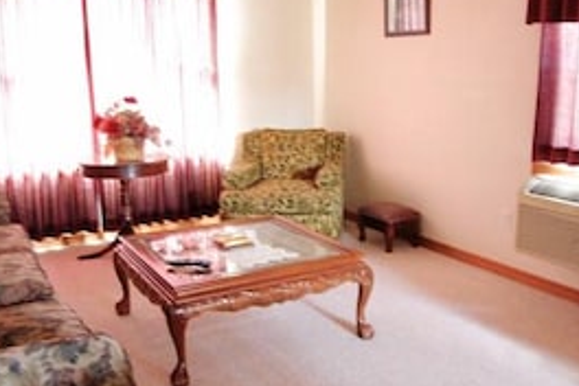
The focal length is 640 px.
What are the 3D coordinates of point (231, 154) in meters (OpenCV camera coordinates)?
(-0.48, -0.32, 5.37)

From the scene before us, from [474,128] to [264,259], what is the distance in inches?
74.0

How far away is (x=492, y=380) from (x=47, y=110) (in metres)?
3.48

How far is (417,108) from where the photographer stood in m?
4.58

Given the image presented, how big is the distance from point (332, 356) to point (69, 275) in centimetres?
201

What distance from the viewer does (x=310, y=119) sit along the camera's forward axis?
18.7 feet

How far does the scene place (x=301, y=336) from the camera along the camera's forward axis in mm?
3165

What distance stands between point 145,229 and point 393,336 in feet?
8.32

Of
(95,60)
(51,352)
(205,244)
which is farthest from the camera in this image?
(95,60)

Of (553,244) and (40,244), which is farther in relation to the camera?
(40,244)

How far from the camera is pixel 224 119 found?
5.30 metres

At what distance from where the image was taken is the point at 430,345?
304cm

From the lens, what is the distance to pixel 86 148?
4775 millimetres

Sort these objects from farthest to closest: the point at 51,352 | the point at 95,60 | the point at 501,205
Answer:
the point at 95,60 → the point at 501,205 → the point at 51,352

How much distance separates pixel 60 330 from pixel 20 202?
8.90 feet

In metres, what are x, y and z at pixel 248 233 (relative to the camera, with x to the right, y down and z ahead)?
(-0.21, 0.21, 3.39)

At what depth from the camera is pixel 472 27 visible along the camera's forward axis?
4026 millimetres

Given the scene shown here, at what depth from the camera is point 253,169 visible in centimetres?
482

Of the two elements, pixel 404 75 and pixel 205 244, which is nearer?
pixel 205 244

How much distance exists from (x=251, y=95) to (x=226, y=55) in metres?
0.38

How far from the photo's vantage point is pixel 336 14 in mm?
5310

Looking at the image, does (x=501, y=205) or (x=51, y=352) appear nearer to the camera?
(x=51, y=352)

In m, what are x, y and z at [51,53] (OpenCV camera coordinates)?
(-1.67, -0.98, 4.56)
